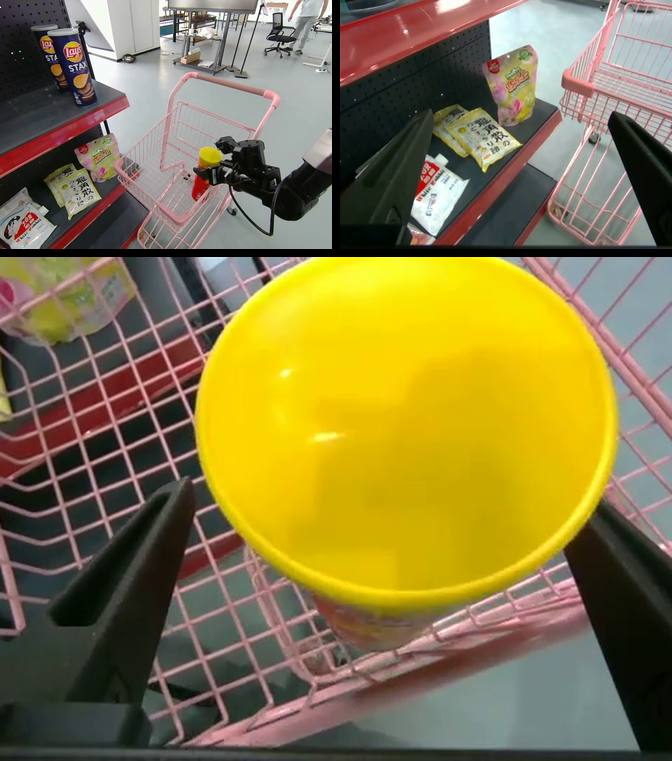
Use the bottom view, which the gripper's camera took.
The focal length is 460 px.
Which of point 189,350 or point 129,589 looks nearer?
point 129,589

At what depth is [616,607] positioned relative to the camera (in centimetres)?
9.5

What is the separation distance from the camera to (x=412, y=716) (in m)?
0.782

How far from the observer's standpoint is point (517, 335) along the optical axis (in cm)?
9.3

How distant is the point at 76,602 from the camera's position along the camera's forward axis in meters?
0.086

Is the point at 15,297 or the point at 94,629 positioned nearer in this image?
the point at 94,629

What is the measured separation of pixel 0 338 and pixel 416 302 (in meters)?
0.550

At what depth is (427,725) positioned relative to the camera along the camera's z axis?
77.7 centimetres

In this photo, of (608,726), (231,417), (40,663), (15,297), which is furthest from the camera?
(608,726)

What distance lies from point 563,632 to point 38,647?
12.9cm

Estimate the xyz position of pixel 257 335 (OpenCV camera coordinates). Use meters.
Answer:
(-0.017, -0.036, 0.097)

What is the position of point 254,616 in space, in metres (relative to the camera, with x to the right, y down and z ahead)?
(-0.153, 0.202, 0.863)

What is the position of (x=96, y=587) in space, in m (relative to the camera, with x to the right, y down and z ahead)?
(-0.048, 0.016, 0.092)

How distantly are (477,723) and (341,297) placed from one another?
0.819m

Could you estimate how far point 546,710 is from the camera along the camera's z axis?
0.768m

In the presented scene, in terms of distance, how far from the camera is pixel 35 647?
7.5cm

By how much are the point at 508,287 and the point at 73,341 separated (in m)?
0.504

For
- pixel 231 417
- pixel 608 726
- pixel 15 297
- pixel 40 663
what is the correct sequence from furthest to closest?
pixel 608 726 → pixel 15 297 → pixel 231 417 → pixel 40 663

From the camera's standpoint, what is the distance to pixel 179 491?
117mm

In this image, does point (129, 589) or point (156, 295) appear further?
point (156, 295)

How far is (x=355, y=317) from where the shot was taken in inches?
4.07

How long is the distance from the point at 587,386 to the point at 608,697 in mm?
879

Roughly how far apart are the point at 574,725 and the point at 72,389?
33.85 inches
